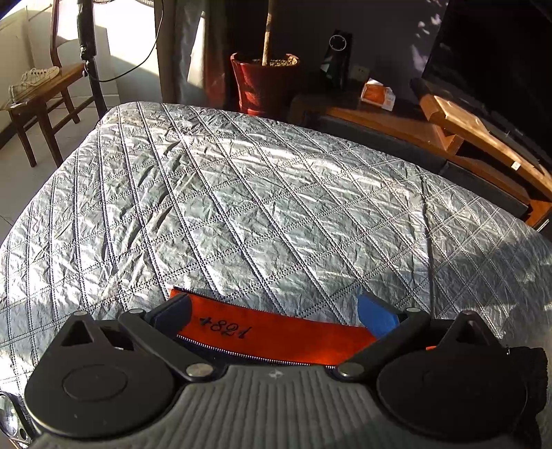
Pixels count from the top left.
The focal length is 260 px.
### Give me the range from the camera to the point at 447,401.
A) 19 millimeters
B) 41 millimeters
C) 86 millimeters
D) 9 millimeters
B

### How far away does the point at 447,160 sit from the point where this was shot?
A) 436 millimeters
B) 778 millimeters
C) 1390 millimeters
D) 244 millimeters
B

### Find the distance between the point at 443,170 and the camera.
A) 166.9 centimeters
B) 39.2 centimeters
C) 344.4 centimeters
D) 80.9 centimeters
D

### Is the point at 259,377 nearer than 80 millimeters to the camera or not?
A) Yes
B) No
A

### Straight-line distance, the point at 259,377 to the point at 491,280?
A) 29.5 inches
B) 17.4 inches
B

